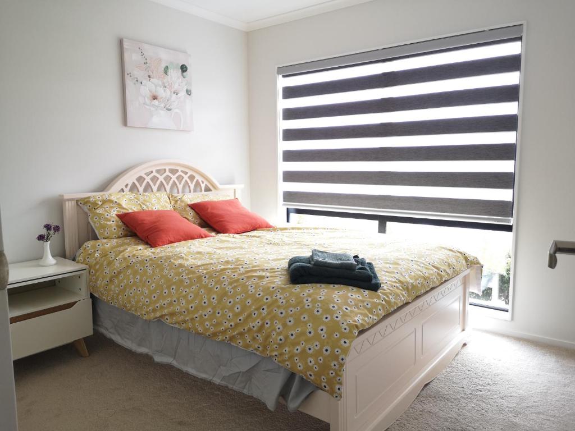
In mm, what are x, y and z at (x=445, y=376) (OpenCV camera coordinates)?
(953, 974, 2641)

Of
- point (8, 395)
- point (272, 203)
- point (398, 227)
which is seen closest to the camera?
point (8, 395)

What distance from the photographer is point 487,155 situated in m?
3.29

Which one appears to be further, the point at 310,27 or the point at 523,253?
the point at 310,27

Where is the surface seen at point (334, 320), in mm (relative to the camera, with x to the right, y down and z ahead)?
(190, 425, 1778)

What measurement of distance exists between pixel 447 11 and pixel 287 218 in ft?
7.96

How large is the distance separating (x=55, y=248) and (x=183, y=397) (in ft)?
5.16

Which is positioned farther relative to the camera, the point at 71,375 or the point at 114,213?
the point at 114,213

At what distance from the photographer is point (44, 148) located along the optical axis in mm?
3090

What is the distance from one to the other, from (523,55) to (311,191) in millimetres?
2142

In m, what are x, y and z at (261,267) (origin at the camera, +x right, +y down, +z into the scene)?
(-0.14, 0.28, 2.37)

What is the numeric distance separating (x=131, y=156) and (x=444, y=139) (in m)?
2.56

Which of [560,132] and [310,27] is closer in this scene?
[560,132]

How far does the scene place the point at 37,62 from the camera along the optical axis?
3025mm

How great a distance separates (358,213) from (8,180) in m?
2.79

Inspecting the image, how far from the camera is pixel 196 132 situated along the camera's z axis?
417cm

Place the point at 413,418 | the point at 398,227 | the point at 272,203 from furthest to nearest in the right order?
the point at 272,203
the point at 398,227
the point at 413,418

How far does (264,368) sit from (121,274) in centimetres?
123

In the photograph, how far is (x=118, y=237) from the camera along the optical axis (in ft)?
10.4

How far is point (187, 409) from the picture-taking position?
2289mm

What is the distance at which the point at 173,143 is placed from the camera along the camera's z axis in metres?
3.95

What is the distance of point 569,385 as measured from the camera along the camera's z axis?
255cm

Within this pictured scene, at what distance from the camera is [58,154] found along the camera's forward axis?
3168 mm
